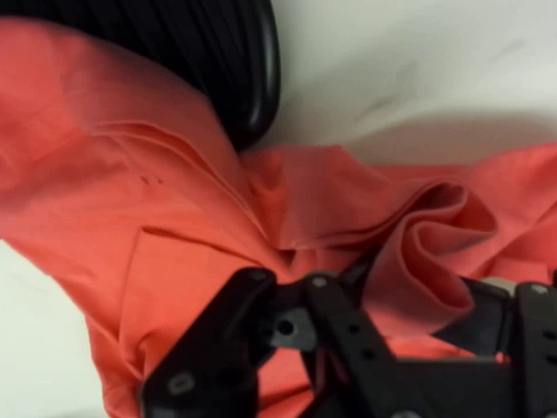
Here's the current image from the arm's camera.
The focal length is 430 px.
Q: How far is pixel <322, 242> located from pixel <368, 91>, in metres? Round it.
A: 0.10 metres
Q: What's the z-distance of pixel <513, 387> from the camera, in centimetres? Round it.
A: 8 centimetres
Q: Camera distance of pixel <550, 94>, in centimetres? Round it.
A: 22 centimetres
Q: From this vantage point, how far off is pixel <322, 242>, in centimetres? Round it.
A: 18 centimetres
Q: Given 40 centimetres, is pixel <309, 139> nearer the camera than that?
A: Yes
